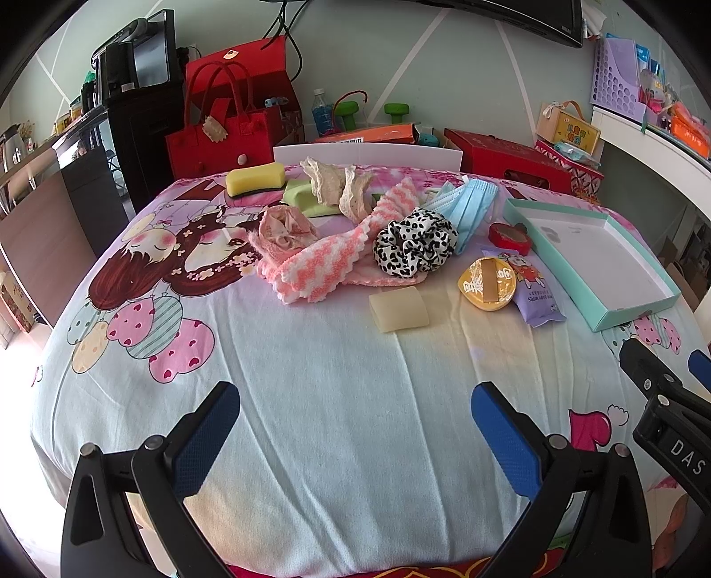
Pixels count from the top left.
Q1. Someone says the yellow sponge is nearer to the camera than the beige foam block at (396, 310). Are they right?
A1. No.

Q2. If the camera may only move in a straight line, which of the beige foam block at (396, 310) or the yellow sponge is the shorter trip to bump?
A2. The beige foam block.

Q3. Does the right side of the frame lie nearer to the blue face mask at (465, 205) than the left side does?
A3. Yes.

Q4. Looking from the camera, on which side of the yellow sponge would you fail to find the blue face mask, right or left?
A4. Left.

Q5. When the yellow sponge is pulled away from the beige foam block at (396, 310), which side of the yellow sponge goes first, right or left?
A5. Left.

